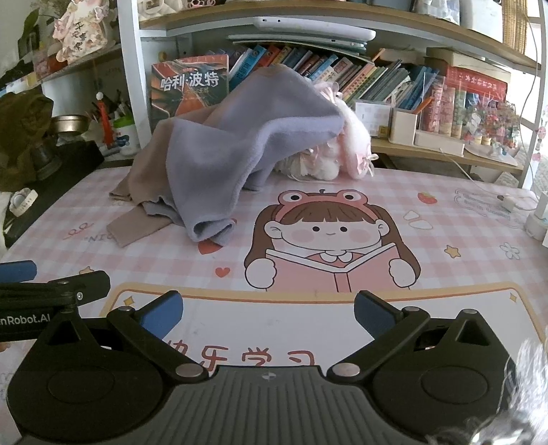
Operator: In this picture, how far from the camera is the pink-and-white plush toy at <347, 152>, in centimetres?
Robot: 42.2 cm, roughly.
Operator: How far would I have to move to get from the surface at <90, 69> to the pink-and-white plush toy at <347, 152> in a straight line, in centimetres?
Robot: Somewhere around 93.7 cm.
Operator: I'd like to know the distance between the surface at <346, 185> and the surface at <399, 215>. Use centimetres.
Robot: Around 11.2 cm, point to point.
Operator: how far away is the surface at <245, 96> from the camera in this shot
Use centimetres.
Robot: About 42.7 cm.
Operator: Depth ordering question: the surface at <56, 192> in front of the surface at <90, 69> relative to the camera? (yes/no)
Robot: Yes
